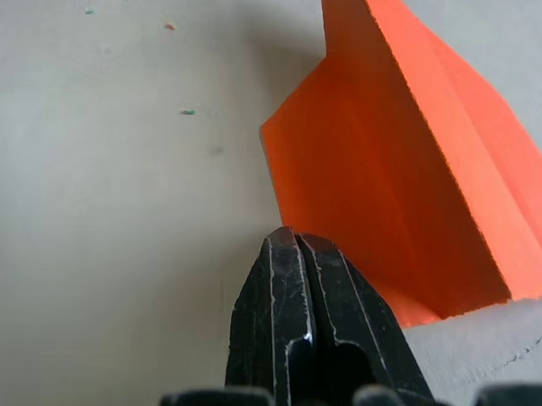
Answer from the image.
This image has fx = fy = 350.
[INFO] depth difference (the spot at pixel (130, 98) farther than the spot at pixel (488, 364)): 1.6 inches
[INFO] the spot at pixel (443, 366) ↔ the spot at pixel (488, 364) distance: 0.5 inches
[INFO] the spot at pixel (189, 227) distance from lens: 4.3 inches
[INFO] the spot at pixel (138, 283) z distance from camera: 4.0 inches
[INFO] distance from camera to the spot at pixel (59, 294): 3.9 inches
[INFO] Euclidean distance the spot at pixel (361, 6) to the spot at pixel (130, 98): 3.5 inches
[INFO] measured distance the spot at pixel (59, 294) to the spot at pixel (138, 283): 0.9 inches
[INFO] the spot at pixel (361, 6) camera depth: 3.7 inches
